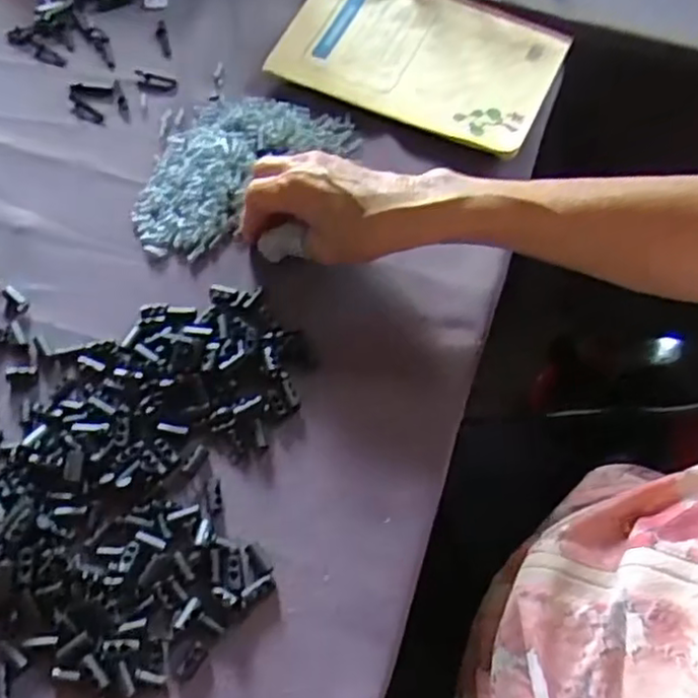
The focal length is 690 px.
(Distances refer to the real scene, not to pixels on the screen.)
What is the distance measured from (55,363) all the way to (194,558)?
0.513 ft

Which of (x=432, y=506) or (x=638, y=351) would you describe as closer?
(x=432, y=506)

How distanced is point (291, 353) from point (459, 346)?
0.11 metres

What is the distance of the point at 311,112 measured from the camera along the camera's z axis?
1.763ft

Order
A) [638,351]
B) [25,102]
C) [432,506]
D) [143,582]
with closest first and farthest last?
[143,582] → [432,506] → [25,102] → [638,351]

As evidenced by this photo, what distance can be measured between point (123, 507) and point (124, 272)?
0.546 ft

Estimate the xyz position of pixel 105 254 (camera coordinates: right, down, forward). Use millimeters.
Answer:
(-168, -64, 471)

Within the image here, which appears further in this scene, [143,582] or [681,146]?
[681,146]

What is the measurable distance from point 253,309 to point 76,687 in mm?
239

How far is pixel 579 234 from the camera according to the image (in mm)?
408

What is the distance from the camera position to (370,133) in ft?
1.75

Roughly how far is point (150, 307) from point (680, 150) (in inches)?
16.73

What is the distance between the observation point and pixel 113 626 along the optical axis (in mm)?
346

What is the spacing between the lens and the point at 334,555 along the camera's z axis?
37.7 cm

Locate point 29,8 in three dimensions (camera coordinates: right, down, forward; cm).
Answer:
(-27.1, -28.8, 59.0)

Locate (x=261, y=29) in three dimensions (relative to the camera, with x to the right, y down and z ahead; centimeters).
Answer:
(-7.8, -27.9, 61.8)

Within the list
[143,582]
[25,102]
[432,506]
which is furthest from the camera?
[25,102]

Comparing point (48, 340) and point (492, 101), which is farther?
point (492, 101)

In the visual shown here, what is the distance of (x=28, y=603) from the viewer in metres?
0.35

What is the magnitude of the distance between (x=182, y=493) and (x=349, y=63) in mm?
369

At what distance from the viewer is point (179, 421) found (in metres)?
0.41

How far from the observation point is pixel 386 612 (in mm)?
367

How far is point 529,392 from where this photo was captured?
1.06 metres
